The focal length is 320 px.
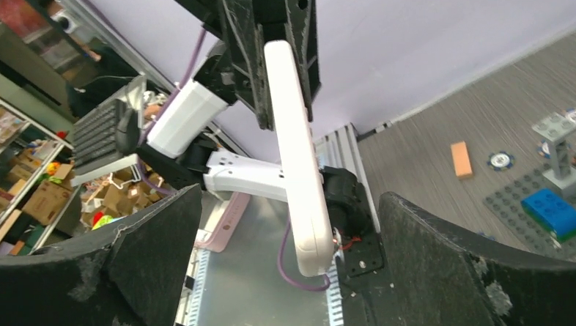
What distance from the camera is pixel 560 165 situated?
0.403 m

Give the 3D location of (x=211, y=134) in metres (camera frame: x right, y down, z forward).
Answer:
(-0.196, -0.073, 0.817)

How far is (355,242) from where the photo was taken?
0.590m

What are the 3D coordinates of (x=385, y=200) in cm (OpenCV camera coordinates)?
(4.2, 1.6, 13.7)

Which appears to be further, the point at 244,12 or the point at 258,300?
the point at 258,300

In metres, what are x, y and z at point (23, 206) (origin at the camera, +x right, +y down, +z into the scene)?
(-2.554, 0.424, 3.086)

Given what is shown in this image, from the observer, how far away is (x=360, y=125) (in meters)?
0.847

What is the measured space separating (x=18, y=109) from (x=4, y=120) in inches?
8.74

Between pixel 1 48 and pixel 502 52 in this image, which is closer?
pixel 502 52

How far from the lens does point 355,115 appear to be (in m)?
0.824

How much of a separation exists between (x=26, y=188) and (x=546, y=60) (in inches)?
159.62

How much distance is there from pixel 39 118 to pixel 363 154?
4200 mm

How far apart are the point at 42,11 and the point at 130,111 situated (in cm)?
22.9

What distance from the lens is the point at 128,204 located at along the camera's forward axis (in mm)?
3131

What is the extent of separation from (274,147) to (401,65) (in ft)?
1.275

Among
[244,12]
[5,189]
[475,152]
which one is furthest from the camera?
[5,189]

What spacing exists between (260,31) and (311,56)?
0.039 metres

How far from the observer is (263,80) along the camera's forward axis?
0.197m

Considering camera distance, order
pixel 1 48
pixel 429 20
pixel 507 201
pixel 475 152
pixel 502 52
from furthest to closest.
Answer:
pixel 1 48 → pixel 502 52 → pixel 429 20 → pixel 475 152 → pixel 507 201

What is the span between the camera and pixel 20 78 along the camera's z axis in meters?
3.591

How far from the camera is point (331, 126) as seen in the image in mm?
849

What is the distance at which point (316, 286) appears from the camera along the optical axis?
23.45 inches

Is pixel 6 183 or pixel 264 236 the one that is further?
pixel 6 183
